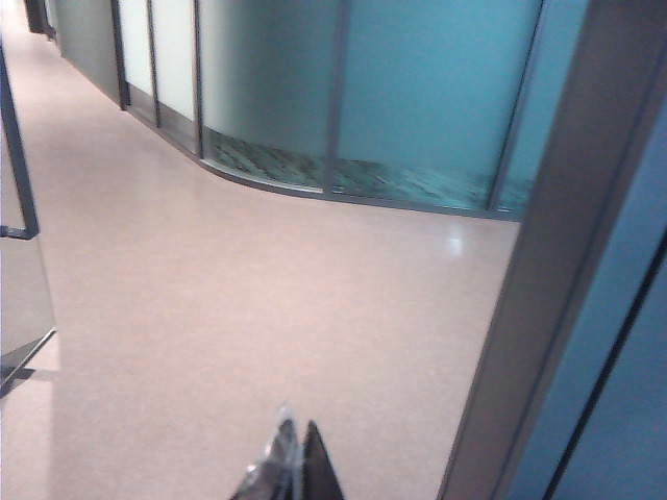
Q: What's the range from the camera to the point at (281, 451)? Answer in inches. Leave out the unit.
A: 3.7
